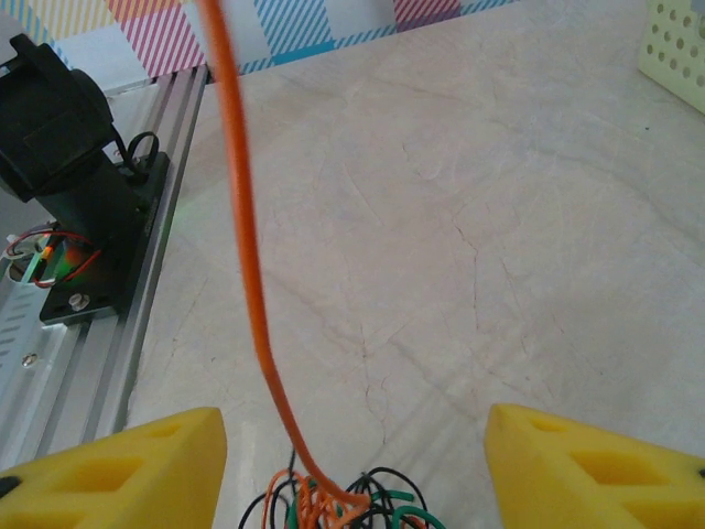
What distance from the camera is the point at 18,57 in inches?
10.32

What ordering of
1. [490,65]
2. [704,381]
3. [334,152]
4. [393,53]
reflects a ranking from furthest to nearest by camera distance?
[393,53] → [490,65] → [334,152] → [704,381]

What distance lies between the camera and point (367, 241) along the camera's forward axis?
1.025 feet

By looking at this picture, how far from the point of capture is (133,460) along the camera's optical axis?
71mm

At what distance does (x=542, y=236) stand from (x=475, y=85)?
0.20 meters

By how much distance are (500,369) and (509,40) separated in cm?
38.3

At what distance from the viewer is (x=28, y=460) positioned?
0.835 ft

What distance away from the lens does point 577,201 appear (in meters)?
0.29

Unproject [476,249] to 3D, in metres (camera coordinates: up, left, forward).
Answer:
(0.011, -0.086, 0.287)

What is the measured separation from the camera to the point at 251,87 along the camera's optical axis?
1.689ft

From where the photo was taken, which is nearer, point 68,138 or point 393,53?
point 68,138

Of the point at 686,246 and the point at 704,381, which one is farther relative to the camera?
the point at 686,246

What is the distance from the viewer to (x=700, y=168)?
291 mm

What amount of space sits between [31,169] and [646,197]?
40.2 cm

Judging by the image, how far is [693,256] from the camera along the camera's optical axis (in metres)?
0.25

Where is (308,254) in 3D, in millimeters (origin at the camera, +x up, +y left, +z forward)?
(9, 28, 317)

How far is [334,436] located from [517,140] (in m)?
0.27

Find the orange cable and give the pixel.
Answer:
(251, 276)
